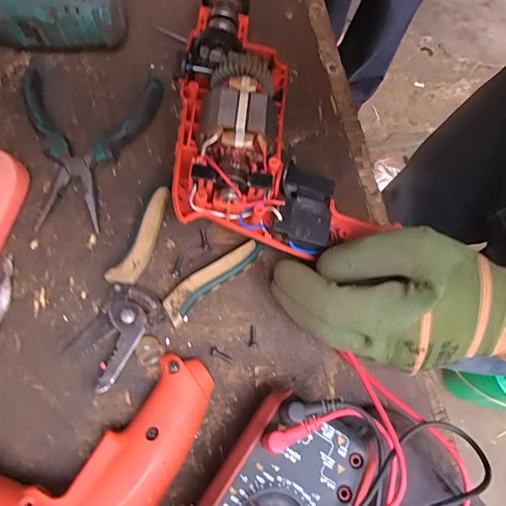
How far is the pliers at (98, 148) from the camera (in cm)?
33.4
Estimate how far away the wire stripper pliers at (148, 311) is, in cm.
30.6
